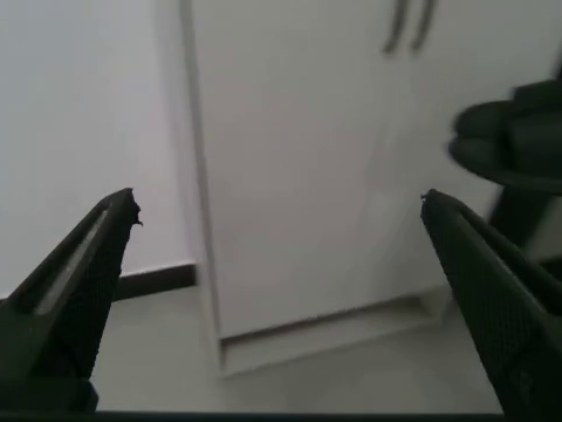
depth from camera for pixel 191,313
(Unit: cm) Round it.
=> About 77 centimeters.
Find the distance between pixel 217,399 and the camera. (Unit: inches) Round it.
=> Estimated at 26 inches.
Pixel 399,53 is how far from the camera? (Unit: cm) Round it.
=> It's about 41 centimeters away.
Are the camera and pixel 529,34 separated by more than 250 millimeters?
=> yep
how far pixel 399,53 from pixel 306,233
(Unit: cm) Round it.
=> About 24 centimeters, straight-line.
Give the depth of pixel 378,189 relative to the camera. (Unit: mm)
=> I'd say 511 millimeters.
